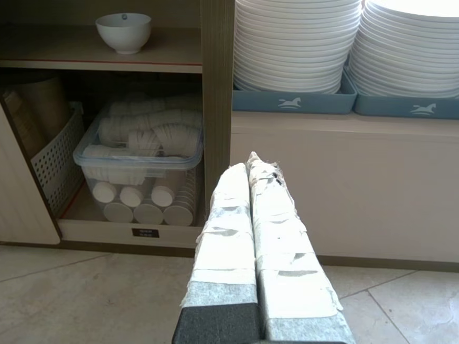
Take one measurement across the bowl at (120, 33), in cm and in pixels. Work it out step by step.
Physical span ≈ 10.5 cm
Edge pixels: (99, 33), (150, 33)
Span in pixels = 150 - 99 = 51 px
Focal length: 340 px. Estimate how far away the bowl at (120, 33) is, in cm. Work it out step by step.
Depth = focal length * physical span / span in pixels = 340 * 10.5 / 51 = 70.0 cm
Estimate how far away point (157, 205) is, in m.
0.88
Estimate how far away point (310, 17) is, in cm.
59.8
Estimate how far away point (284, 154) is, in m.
0.69
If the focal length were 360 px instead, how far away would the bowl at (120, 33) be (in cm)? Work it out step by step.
Depth = focal length * physical span / span in pixels = 360 * 10.5 / 51 = 74.1 cm
